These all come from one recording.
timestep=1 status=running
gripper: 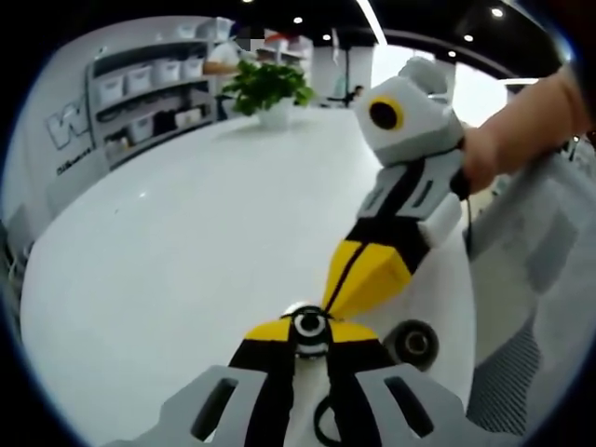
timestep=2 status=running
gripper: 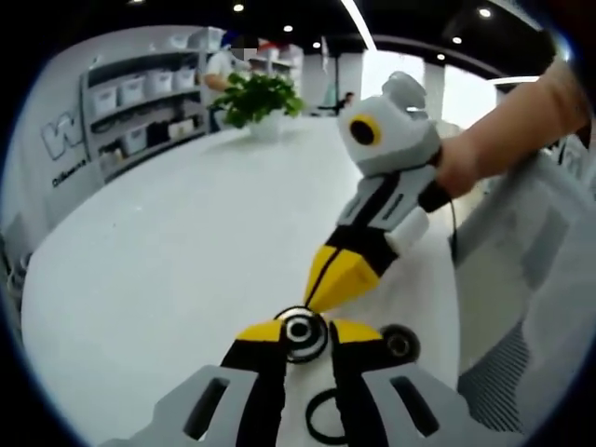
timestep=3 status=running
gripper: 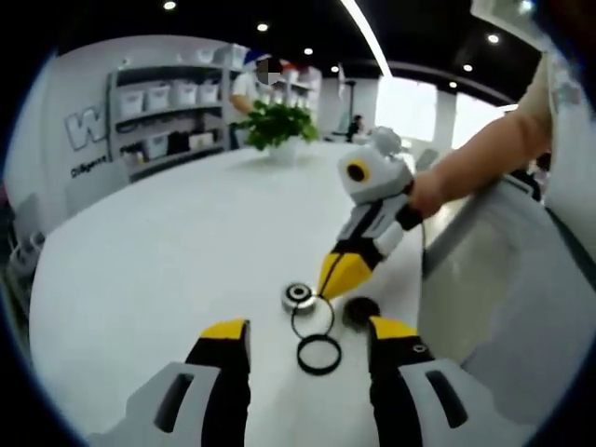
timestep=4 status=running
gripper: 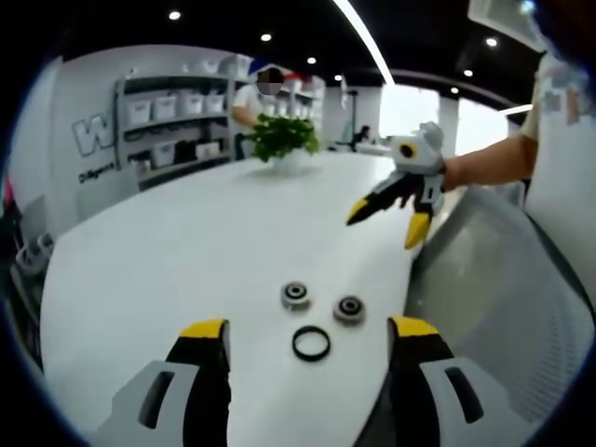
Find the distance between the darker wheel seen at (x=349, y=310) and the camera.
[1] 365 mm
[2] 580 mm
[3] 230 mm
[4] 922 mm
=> 3
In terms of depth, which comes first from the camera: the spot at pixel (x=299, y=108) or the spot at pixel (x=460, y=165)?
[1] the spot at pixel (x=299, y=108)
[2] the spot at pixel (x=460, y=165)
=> 2
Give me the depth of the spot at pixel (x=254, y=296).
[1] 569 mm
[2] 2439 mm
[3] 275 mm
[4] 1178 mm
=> 3
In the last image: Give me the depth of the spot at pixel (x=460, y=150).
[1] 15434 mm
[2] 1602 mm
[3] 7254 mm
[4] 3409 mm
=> 4
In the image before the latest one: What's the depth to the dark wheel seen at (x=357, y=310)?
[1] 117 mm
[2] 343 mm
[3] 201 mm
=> 3
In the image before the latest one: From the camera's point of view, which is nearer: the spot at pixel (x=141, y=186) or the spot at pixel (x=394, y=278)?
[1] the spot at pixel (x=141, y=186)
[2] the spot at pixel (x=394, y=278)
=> 2
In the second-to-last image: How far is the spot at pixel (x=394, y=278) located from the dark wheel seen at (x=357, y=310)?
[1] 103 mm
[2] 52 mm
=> 1
